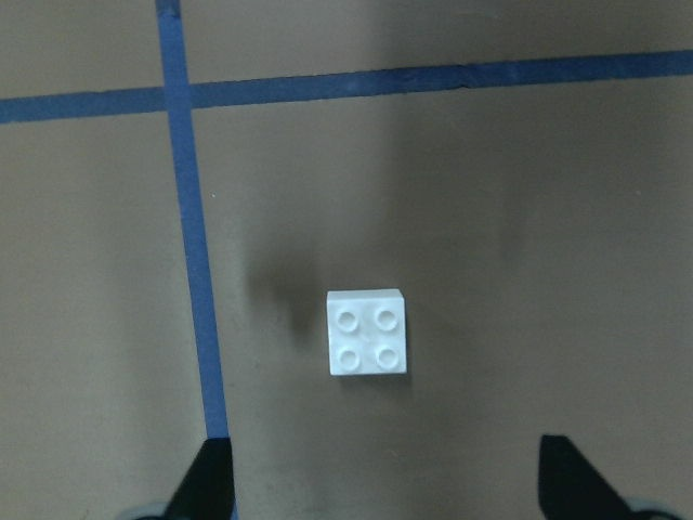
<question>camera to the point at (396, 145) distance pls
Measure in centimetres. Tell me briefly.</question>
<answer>The range from the camera to the point at (396, 145) is 21.4 centimetres.</answer>
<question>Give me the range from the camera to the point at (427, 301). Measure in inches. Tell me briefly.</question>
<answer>From the lens, the point at (427, 301) is about 8.8 inches away.</answer>
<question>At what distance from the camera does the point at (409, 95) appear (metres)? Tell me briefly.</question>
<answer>The point at (409, 95) has a depth from the camera of 0.212 metres.</answer>
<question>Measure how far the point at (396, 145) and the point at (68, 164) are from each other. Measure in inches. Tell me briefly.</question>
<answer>From the point at (396, 145) to the point at (68, 164) it is 5.5 inches.</answer>
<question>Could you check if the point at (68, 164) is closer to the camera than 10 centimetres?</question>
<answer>no</answer>
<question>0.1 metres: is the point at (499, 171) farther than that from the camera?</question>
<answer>yes</answer>
